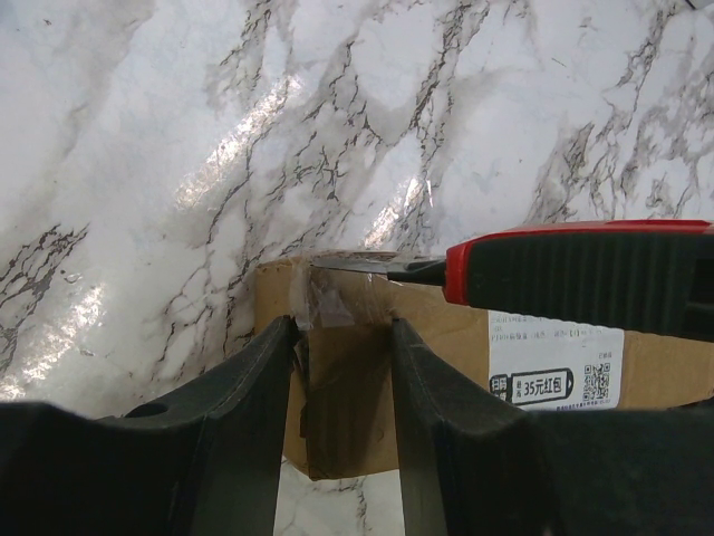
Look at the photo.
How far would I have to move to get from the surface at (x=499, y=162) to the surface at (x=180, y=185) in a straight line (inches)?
Around 7.1 inches.
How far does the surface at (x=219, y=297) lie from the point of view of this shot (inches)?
The depth is 7.6 inches.
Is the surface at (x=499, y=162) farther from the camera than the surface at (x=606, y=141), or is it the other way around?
The more distant is the surface at (x=606, y=141).
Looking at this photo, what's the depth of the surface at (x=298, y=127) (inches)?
It's roughly 8.2 inches from the lens.
